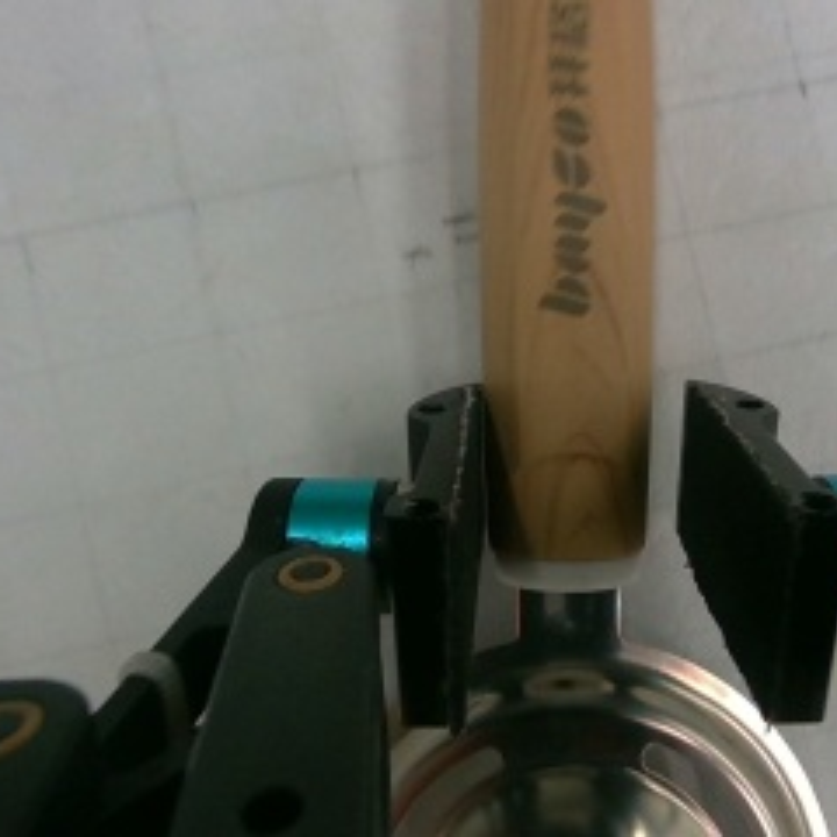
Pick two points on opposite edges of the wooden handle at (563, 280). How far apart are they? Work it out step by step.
Real span ≈ 1.9 cm
Endpoints: (483, 280), (650, 280)
Span in the image = 650 - 483 = 167 px
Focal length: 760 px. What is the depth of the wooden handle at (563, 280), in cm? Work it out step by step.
Distance = focal length · real span / span in the image = 760 · 1.9 / 167 = 8.6 cm
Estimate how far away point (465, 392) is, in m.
0.091
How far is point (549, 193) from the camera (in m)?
0.085
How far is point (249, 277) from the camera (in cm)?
10.9
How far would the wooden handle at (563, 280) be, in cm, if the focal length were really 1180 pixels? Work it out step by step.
Distance = focal length · real span / span in the image = 1180 · 1.9 / 167 = 13.4 cm
